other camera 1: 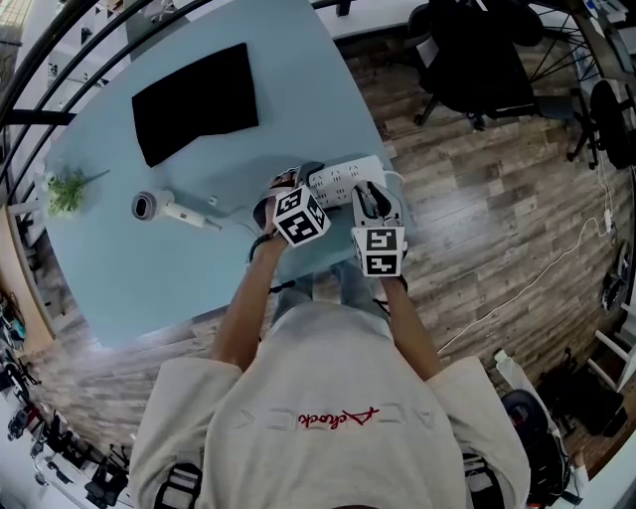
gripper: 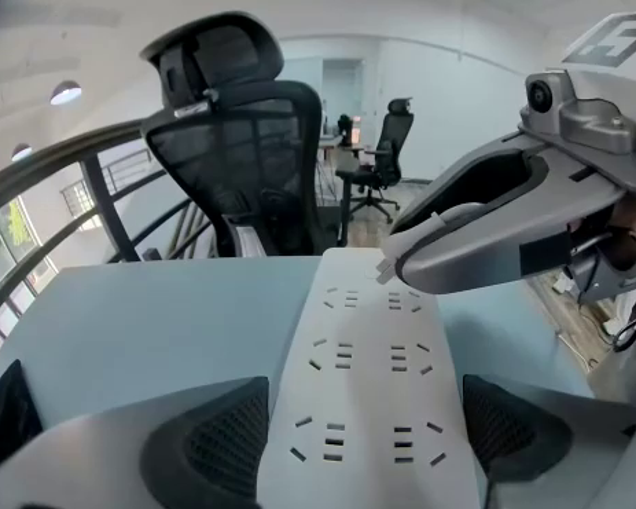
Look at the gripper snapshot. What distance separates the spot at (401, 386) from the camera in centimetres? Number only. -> 8.3
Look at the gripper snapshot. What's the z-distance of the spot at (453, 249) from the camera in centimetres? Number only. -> 7.3
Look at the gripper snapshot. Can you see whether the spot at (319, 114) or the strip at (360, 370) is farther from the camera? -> spot at (319, 114)
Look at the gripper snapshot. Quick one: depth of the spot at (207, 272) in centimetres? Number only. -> 23.1
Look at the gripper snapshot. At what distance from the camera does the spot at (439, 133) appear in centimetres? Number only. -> 270.5
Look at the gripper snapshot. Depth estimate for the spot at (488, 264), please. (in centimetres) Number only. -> 6.6
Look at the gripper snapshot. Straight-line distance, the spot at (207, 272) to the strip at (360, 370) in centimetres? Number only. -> 20.3
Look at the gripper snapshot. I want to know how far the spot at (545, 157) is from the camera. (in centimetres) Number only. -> 6.0
